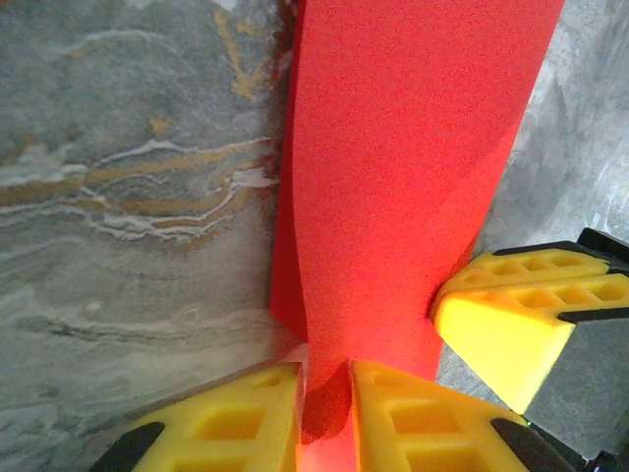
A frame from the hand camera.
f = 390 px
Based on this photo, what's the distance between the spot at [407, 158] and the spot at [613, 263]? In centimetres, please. Somewhere around 10.5 cm.
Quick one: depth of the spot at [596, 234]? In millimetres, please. Around 170 mm.
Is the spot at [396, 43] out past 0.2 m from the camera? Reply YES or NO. NO
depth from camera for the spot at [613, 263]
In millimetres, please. Looks like 143 mm.
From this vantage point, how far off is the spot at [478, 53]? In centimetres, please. Somewhere near 9.8 cm.
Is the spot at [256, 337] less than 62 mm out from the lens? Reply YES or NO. NO
